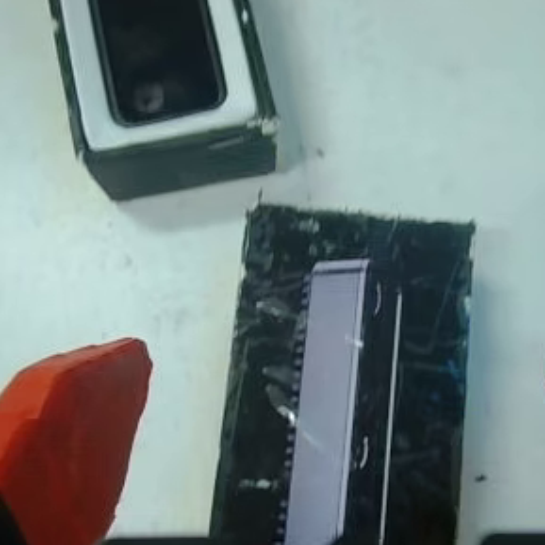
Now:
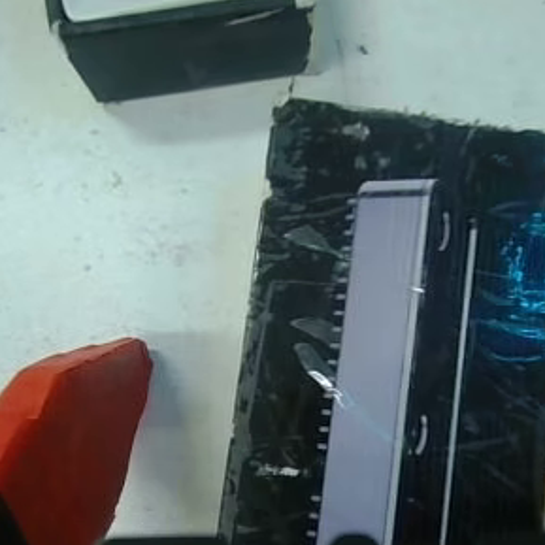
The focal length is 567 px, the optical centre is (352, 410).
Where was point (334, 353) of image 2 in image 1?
[296, 392]
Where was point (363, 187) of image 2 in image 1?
[315, 267]
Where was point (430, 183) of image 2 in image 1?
[366, 263]
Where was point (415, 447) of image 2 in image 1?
[359, 462]
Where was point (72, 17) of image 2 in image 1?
[93, 147]
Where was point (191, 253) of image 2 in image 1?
[186, 316]
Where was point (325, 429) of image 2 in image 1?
[290, 450]
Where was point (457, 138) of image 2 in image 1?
[385, 229]
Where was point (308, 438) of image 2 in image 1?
[277, 458]
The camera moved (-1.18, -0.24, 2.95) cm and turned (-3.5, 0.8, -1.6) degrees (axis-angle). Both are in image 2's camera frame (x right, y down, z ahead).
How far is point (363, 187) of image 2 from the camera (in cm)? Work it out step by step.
Match in image 1: (315, 267)
Lens distortion: small
Without the rotation = (315, 267) rotated by (3.5, -0.8, 1.6) degrees = (311, 228)
Shift in x = 311 - 363 = -52 px
Pixels from centre = 311 - 352 = -41 px
Depth = (focal length * move right - pixels from centre * move ahead) / shift = (567 * (-1.18) - (-41) * 2.95) / (-52) = (-669.06 - (-120.95)) / (-52) = -548.11 / (-52) = 10.5 cm
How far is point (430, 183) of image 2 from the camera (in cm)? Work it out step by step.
Match in image 1: (366, 263)
Lens distortion: small
Without the rotation = (366, 263) rotated by (3.5, -0.8, 1.6) degrees = (363, 226)
Shift in x = 363 - 430 = -67 px
Pixels from centre = 363 - 352 = 11 px
Depth = (focal length * move right - pixels from centre * move ahead) / shift = (567 * (-1.18) - 11 * 2.95) / (-67) = (-669.06 - 32.45) / (-67) = -701.51 / (-67) = 10.5 cm
